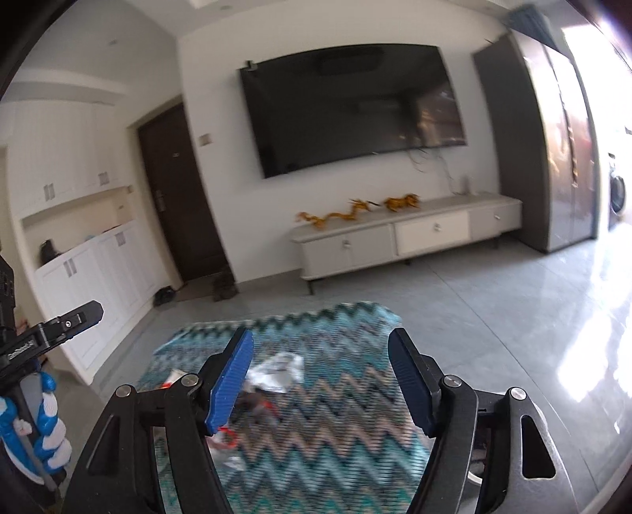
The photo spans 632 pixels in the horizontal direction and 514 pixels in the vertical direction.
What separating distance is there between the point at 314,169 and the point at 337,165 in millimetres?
165

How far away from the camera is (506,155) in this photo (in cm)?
142.9

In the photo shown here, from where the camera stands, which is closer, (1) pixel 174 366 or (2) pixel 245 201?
(1) pixel 174 366

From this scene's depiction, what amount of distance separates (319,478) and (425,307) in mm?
1156

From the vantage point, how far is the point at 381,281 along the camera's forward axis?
62.79 inches

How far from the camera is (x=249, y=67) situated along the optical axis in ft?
3.97

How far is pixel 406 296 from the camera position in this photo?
4.524ft

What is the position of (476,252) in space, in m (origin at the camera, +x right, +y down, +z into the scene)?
(1.212, -0.130, 1.611)

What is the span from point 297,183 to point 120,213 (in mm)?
2131

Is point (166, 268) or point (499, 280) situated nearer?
point (499, 280)

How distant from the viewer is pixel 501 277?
4.125 feet

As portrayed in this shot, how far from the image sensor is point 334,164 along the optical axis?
5.248 ft

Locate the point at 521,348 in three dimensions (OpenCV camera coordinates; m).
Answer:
(0.883, 0.346, 0.754)

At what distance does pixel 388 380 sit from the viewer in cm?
35.9

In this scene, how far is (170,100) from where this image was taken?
1.64 metres

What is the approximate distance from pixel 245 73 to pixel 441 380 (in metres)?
1.95

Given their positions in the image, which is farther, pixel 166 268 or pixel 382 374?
pixel 166 268

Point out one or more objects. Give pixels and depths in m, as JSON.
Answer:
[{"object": "rug", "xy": [336, 415], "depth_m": 0.322}, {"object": "crumpled white wrapper", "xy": [277, 372], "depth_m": 0.395}, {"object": "dark scrap", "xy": [257, 401], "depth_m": 0.348}]
